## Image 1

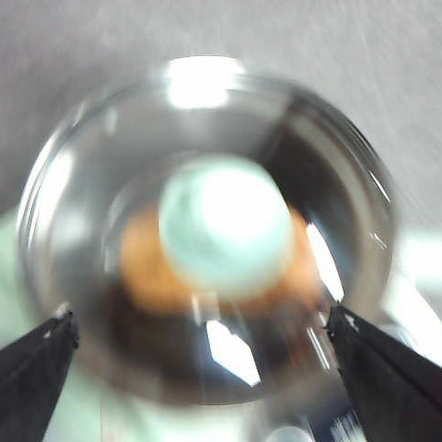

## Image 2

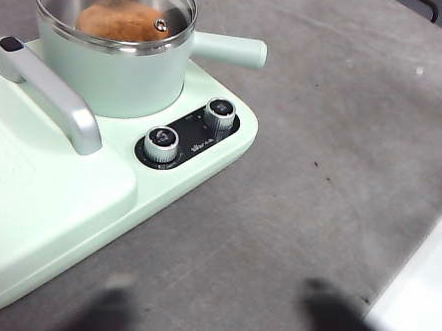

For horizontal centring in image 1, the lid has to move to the left.
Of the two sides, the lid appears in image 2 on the left.
